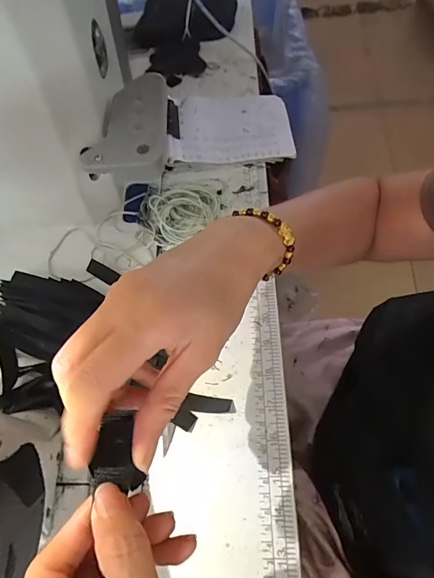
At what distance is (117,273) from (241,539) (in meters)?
0.25

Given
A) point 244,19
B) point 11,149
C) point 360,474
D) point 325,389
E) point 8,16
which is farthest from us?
point 244,19

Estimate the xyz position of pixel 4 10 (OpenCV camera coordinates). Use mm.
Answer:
(-130, -170, 242)

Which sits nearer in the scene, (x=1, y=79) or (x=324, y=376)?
(x=1, y=79)

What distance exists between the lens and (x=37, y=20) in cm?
25.5

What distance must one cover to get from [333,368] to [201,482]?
0.26 meters

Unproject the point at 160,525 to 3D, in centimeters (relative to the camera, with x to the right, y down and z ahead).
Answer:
(-2.6, 10.7, 17.9)

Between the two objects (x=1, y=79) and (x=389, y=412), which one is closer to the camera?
(x=1, y=79)

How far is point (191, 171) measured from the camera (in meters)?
0.44

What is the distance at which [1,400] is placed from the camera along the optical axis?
0.32 metres

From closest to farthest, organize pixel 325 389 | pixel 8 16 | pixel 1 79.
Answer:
pixel 8 16, pixel 1 79, pixel 325 389

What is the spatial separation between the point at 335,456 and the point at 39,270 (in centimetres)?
36.9

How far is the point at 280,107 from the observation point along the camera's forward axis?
1.551 feet

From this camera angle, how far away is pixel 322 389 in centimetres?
50.1

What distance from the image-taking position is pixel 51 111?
0.30m

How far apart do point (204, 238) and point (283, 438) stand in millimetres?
179

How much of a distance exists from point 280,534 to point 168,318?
20.8cm

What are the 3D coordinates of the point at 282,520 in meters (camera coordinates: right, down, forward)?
(0.047, 0.167, 0.287)

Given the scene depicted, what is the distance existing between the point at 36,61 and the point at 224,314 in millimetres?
222

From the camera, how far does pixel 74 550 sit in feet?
0.52

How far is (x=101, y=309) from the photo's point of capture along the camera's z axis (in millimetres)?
180

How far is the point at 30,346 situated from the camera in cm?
34.1
